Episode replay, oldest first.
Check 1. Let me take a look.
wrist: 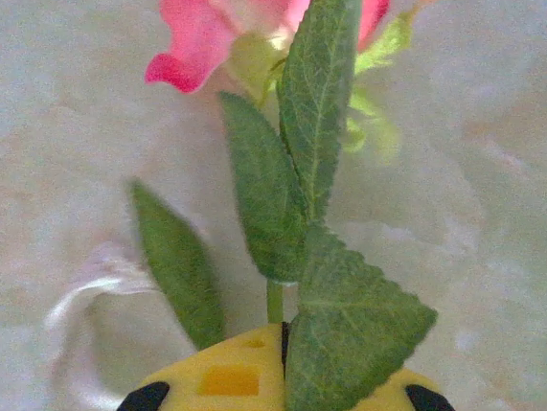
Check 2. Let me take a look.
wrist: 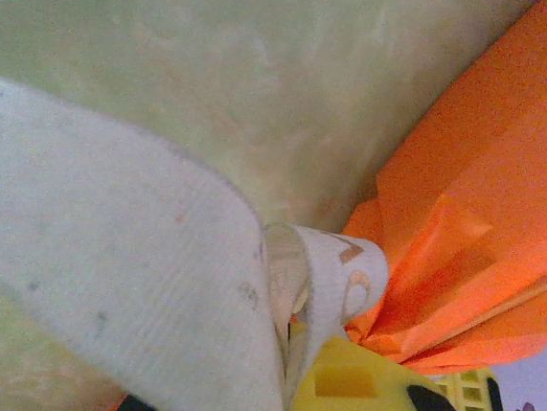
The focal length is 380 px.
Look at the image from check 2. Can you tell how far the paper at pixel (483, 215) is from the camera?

122 mm

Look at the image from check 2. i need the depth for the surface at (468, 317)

127 mm

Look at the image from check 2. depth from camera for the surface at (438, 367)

146 mm

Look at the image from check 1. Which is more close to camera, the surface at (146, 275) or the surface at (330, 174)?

the surface at (330, 174)

